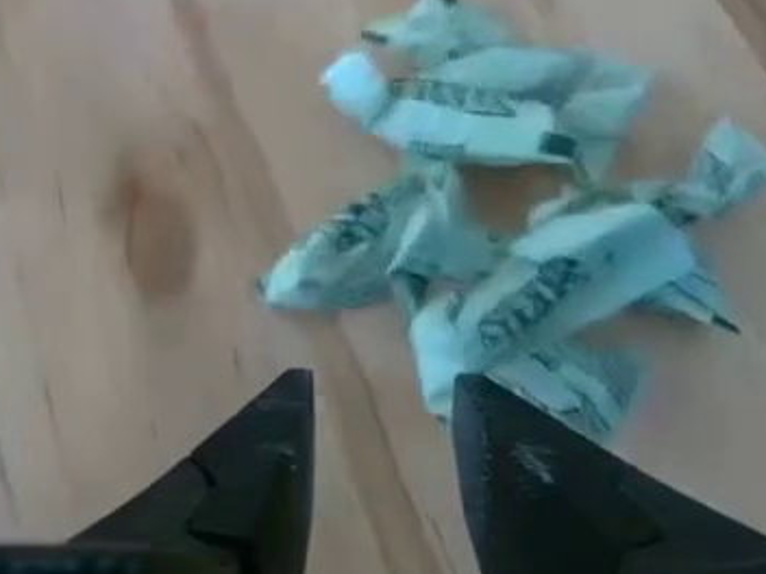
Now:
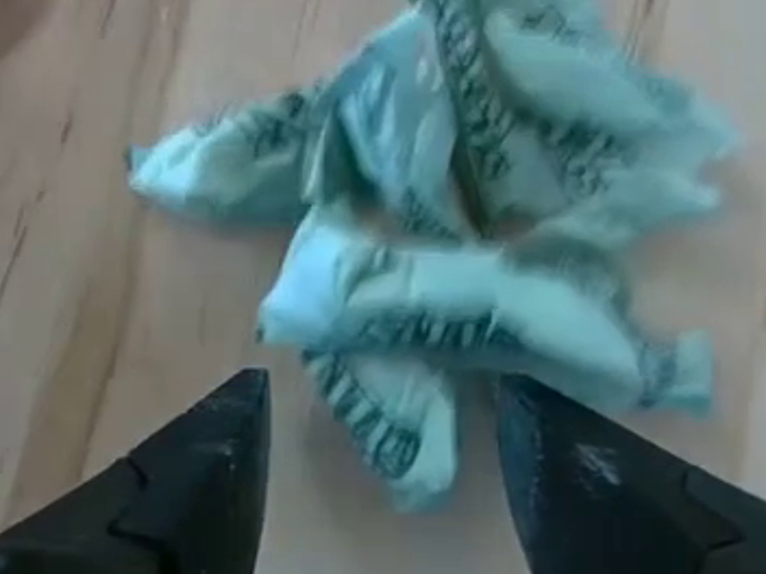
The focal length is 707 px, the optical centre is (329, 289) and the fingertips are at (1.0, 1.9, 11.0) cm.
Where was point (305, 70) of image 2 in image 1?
[355, 187]
